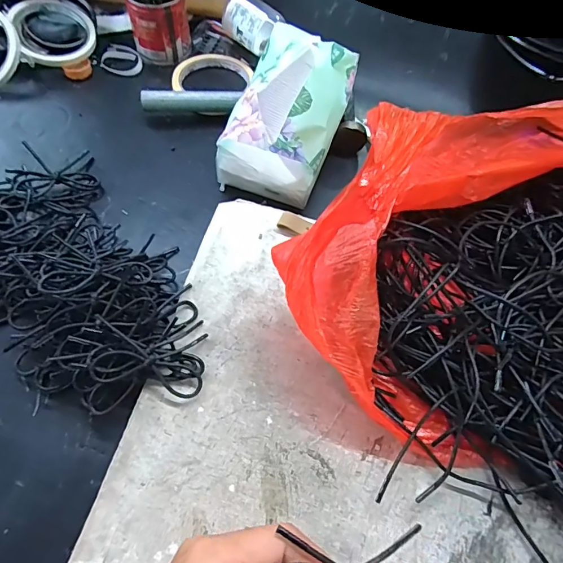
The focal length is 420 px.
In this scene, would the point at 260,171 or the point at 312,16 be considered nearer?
the point at 260,171

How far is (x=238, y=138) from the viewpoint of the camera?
0.356 m

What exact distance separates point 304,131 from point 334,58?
0.268 ft

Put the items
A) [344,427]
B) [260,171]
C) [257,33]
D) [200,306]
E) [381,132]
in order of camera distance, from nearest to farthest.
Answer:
1. [381,132]
2. [344,427]
3. [200,306]
4. [260,171]
5. [257,33]

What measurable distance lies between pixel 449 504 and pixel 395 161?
216mm

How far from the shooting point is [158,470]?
26.2 centimetres

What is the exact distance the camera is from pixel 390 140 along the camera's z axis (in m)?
0.253

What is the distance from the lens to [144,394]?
0.284 meters

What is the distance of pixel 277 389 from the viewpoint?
294 millimetres

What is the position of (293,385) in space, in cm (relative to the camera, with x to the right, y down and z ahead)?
(0.8, 7.3, 29.6)

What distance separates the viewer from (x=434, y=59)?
48.7 centimetres

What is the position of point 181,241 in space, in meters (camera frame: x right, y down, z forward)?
(-0.091, -0.037, 0.382)

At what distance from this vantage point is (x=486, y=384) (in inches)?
11.14

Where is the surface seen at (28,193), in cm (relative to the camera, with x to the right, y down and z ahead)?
(-22.3, -7.8, 37.0)

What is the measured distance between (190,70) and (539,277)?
429mm

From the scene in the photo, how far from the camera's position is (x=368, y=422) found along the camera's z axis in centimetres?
28.7

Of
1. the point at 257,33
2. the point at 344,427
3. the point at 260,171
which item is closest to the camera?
the point at 344,427

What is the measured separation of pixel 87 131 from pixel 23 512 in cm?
34.9

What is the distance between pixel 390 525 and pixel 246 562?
11.5cm

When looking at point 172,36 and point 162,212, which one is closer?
point 162,212

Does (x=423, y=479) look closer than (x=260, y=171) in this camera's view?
Yes

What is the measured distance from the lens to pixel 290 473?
0.879 ft

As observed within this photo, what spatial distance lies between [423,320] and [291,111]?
199 millimetres
